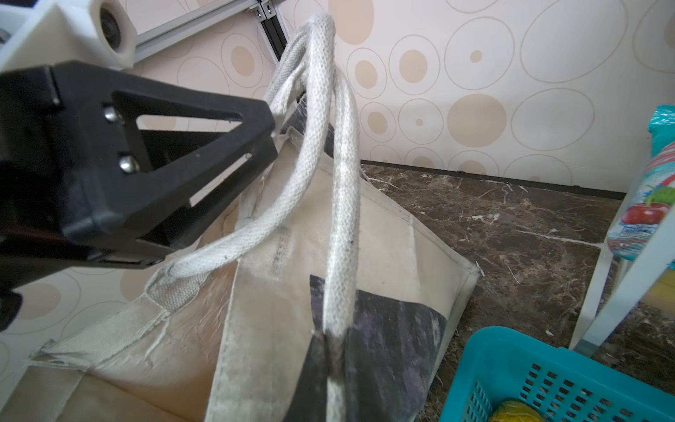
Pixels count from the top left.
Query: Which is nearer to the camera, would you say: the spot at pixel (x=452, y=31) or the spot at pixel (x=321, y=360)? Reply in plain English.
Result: Closer: the spot at pixel (x=321, y=360)
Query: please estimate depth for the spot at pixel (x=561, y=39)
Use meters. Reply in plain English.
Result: 0.323 meters, roughly.
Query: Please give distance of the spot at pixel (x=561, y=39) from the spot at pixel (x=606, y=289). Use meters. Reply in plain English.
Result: Roughly 0.317 meters in a straight line.
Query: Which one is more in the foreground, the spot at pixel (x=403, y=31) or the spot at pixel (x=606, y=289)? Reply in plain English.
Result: The closer one is the spot at pixel (x=606, y=289).
